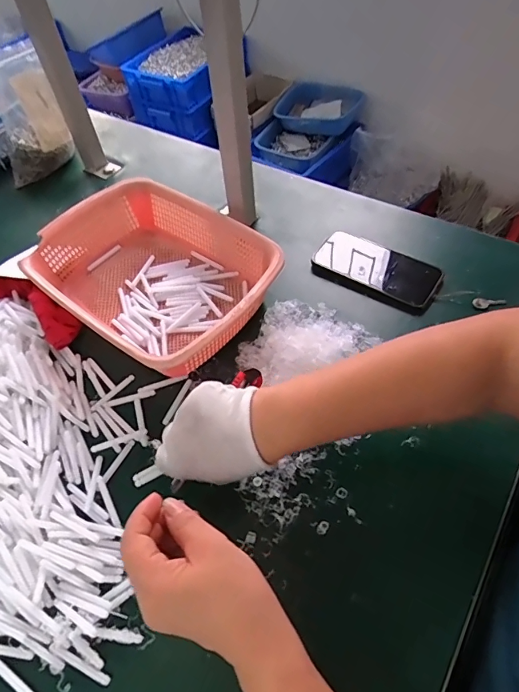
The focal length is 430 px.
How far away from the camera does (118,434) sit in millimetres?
468

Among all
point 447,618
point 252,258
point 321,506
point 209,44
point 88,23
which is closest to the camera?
point 447,618

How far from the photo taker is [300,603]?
14.45 inches

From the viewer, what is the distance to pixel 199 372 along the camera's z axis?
502 millimetres

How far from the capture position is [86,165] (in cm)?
75.3

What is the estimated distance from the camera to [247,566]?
305 millimetres

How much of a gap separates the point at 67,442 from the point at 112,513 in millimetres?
96

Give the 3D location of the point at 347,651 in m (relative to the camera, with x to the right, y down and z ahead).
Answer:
(0.070, 0.242, 0.345)

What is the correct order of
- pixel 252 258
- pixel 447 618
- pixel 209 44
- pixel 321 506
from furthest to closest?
pixel 252 258 > pixel 209 44 > pixel 321 506 > pixel 447 618

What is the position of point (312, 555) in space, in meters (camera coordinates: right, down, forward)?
(0.048, 0.186, 0.387)

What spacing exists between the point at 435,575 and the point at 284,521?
13.6cm

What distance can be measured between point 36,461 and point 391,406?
35.3 cm

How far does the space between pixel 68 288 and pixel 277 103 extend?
1.21m

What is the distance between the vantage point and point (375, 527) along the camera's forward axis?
1.305 ft

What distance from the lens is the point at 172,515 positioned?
333 millimetres

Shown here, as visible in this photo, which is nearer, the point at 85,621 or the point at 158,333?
the point at 85,621

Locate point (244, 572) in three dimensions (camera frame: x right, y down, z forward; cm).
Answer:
(-1.0, 15.6, 30.0)

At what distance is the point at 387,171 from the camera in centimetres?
142.0

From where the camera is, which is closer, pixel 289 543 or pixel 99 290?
pixel 289 543

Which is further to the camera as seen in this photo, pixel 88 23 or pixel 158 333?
pixel 88 23

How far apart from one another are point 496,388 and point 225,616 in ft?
0.85

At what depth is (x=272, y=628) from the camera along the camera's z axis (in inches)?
11.28

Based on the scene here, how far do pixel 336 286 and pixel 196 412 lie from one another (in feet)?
0.94
